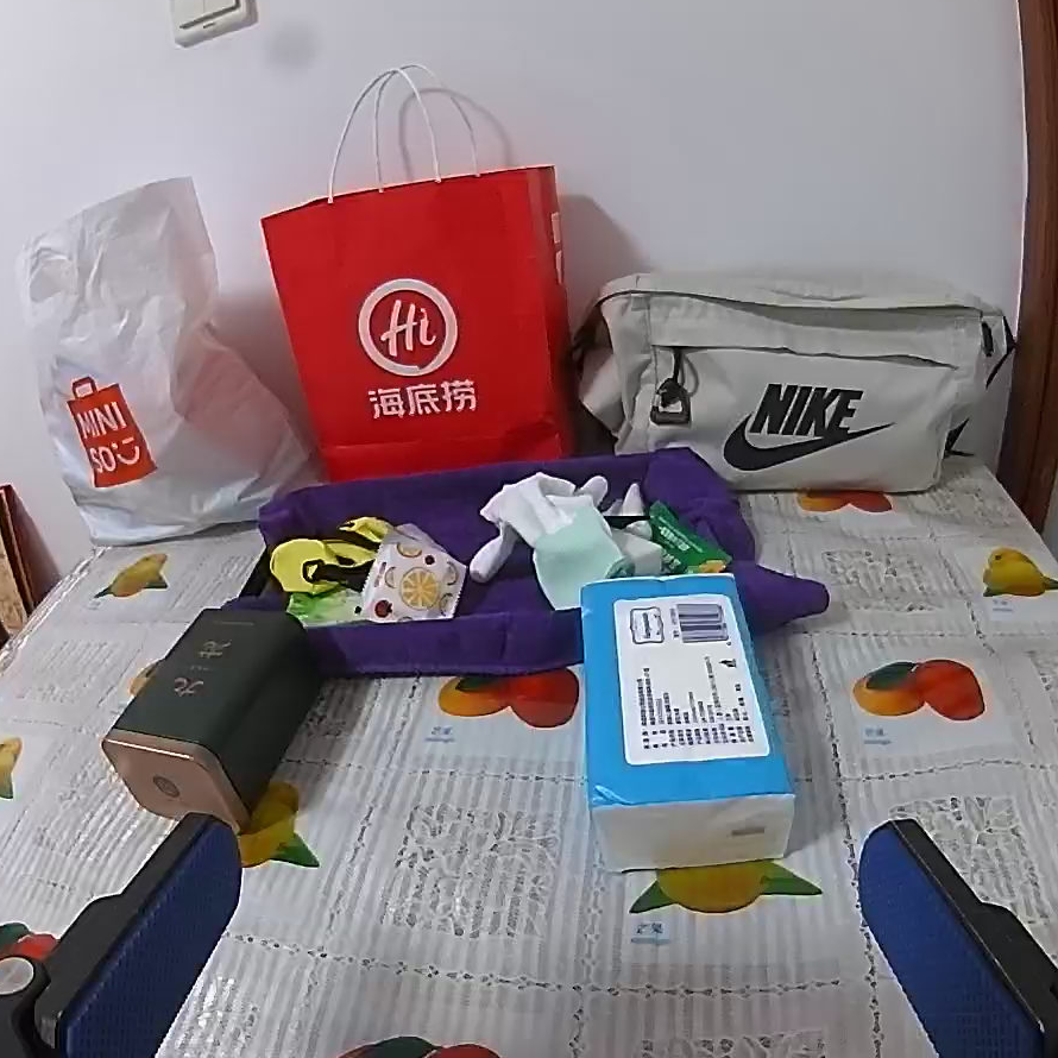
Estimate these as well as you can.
I'm about to grab the blue tissue pack. How wide is it, in cm? Tell me briefly. Answer: Close to 8.7 centimetres.
Say the depth of the beige Nike bag at (789, 379). [cm] Tell me briefly. Answer: 54.5 centimetres from the camera.
From this vantage point, how far off is the green packet at (685, 550), in cm? Tell me briefly. Answer: The green packet at (685, 550) sits about 48.6 centimetres away.
If you measured from the camera, would the purple towel at (507, 625) or the blue tissue pack be closer? Tell me briefly. Answer: The blue tissue pack, it seems.
